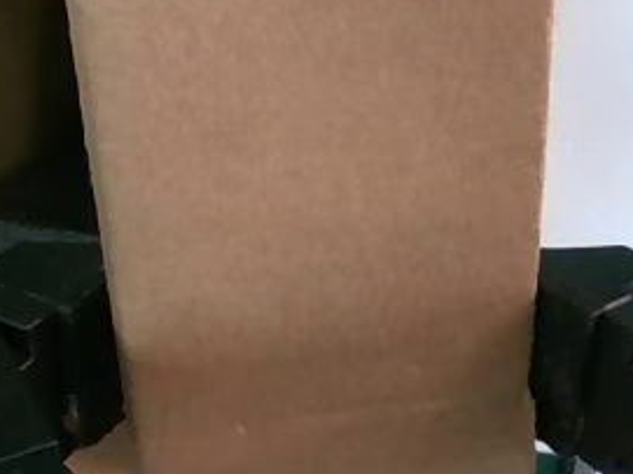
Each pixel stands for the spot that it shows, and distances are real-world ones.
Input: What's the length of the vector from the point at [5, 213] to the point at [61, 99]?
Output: 14.2 centimeters
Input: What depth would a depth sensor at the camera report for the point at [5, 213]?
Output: 59.2 centimeters
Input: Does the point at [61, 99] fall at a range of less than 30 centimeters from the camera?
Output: no
